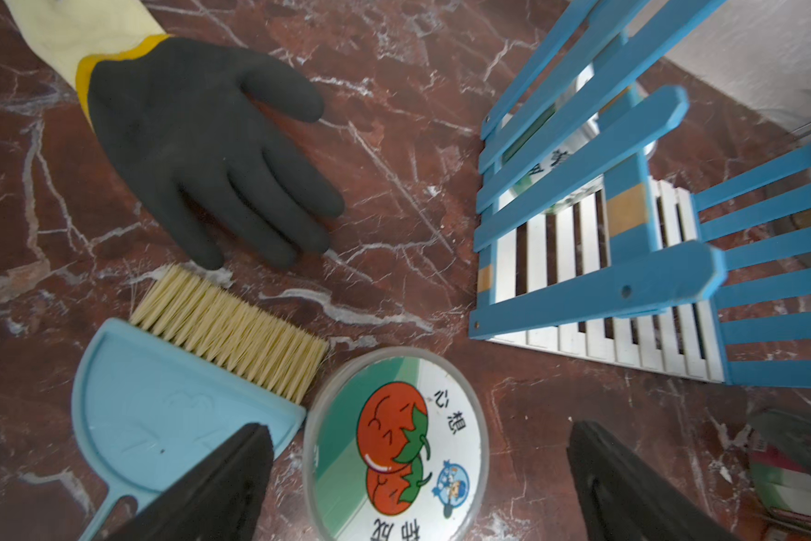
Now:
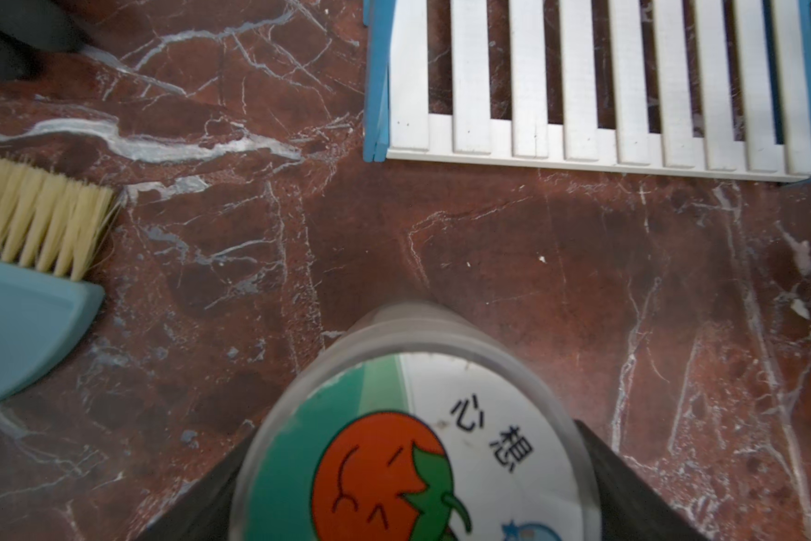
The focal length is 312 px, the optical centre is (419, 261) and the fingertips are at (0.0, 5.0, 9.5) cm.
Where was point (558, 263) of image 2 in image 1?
[579, 423]
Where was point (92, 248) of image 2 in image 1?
[309, 382]
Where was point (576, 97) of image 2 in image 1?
[593, 319]
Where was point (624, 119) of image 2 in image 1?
[619, 334]
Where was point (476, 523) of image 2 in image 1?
out of view
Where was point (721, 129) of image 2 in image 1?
[671, 346]
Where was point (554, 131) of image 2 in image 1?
[581, 337]
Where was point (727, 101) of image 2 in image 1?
[673, 330]
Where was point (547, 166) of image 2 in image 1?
[574, 356]
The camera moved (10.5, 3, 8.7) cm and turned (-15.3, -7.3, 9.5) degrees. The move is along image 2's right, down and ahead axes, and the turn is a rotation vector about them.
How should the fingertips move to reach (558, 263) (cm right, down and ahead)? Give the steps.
In image 1: (579, 423)
Lens distortion: small
Corrected for the turn = (579, 423) rotated by (15.3, 7.3, -9.5) degrees = (634, 306)
Disparity in x = 634 - 558 = 76 px
Pixels from centre = 634 - 419 = 215 px
Depth = (focal length · move right - pixels from centre · move ahead) / disparity = (312 · 10.5 - 215 · 8.7) / 76 = (3276 - 1870.5) / 76 = 1405.5 / 76 = 18.5 cm
Right of the camera = (x - centre x) · depth / focal length = (558 - 419) · 18.5 / 312 = 8.2 cm
Down from the camera = (y - centre y) · depth / focal length = (263 - 261) · 18.5 / 312 = 0.1 cm
From the fingertips = (right, down, depth) - fingertips = (8.2, 0.1, 18.5) - (0.0, 5.0, 9.5) = (8.2, -4.9, 9.0) cm
Is that point where the fingertips would close? no
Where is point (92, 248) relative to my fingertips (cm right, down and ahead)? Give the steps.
In image 1: (309, 382)
Lens distortion: small
Corrected for the turn = (309, 382) rotated by (15.3, 7.3, -9.5) degrees = (370, 303)
Disparity in x = 370 - 92 = 278 px
Pixels from centre = 370 - 419 = -49 px
Depth = (focal length · move right - pixels from centre · move ahead) / disparity = (312 · 10.5 - (-49) · 8.7) / 278 = (3276 - (-426.3)) / 278 = 3702.3 / 278 = 13.3 cm
Right of the camera = (x - centre x) · depth / focal length = (92 - 419) · 13.3 / 312 = -13.9 cm
Down from the camera = (y - centre y) · depth / focal length = (248 - 261) · 13.3 / 312 = -0.6 cm
From the fingertips = (right, down, depth) - fingertips = (-13.9, -0.6, 13.3) - (0.0, 5.0, 9.5) = (-13.9, -5.6, 3.8) cm
Is that point where the fingertips would close? no
